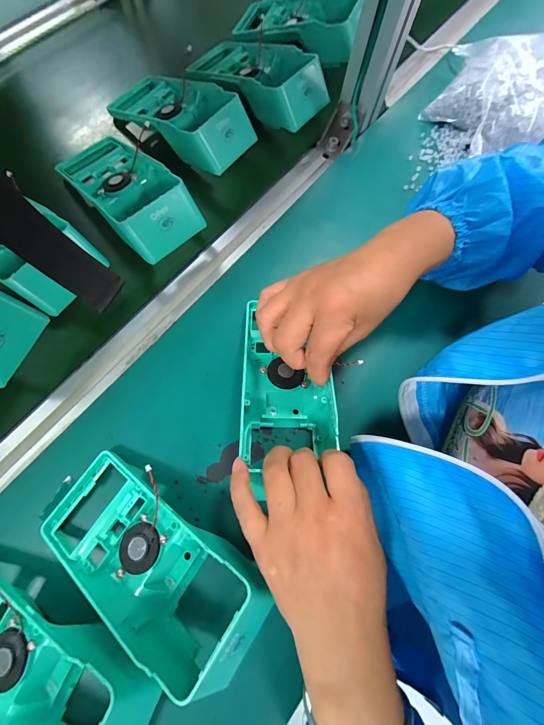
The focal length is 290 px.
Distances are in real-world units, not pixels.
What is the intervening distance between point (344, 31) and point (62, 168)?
391 mm

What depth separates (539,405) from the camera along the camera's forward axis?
0.192 m

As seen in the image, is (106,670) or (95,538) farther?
(95,538)

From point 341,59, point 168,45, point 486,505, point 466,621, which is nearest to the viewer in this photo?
point 466,621

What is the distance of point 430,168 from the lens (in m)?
0.377

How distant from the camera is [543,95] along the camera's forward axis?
13.83 inches

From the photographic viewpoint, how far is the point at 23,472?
26.2cm

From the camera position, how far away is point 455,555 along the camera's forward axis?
157 millimetres

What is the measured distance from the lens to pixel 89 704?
8.83 inches

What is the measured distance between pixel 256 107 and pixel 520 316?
1.275ft

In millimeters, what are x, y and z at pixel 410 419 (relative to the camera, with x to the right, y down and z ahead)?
(121, 50, 255)

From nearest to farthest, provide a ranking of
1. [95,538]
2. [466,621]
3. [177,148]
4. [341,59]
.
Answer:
[466,621], [95,538], [177,148], [341,59]

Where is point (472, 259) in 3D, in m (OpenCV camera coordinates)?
(0.168, -0.086, 0.243)

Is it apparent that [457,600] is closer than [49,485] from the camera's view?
Yes

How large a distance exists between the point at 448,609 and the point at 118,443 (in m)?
0.266

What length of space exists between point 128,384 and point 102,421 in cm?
4.1

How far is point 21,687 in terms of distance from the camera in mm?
205

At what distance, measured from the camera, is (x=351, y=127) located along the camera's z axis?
0.367 metres

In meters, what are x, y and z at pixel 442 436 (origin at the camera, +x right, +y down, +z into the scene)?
(0.150, 0.065, 0.257)

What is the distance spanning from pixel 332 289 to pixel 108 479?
253mm

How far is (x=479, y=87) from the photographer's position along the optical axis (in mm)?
361

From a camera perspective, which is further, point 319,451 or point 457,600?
point 319,451

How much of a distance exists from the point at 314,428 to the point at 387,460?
8.6 cm
